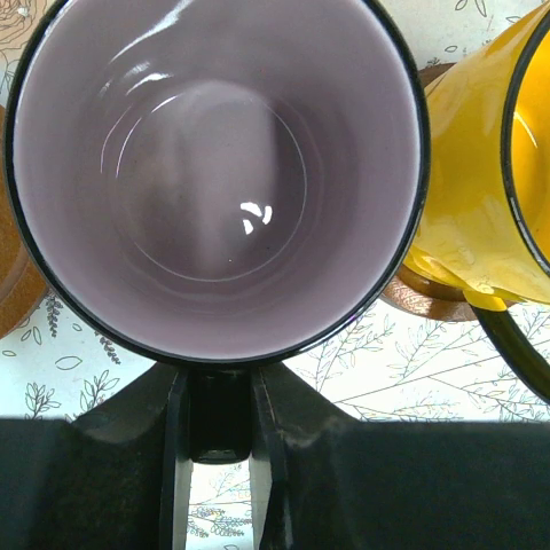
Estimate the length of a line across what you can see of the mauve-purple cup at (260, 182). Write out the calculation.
True span: about 8.6 cm
Edge pixels: (7, 182), (425, 182)
Apparent span = 425 - 7 = 418 px
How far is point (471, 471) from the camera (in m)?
0.032
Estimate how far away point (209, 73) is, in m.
0.121
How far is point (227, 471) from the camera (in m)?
0.195
